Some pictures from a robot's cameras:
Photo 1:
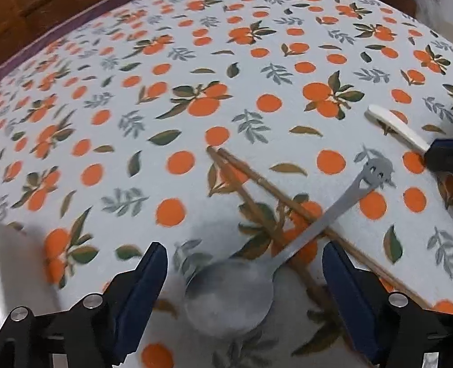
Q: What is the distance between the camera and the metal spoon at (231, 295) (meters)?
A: 0.142 m
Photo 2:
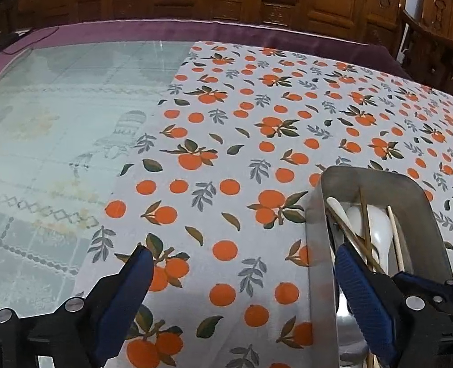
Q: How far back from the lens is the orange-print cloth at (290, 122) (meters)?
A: 0.374 m
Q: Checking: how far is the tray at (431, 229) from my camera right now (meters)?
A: 0.207 m
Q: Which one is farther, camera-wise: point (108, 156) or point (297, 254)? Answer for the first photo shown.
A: point (108, 156)
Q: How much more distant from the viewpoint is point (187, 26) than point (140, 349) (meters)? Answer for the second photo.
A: 0.784 m
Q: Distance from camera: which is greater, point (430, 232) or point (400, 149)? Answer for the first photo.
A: point (400, 149)
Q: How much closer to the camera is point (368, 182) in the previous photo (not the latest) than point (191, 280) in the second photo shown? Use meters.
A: 0.052 m
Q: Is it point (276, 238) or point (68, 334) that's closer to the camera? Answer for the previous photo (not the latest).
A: point (68, 334)
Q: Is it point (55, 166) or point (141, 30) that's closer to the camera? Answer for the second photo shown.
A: point (55, 166)
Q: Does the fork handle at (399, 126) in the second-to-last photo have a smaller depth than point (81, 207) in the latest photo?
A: yes
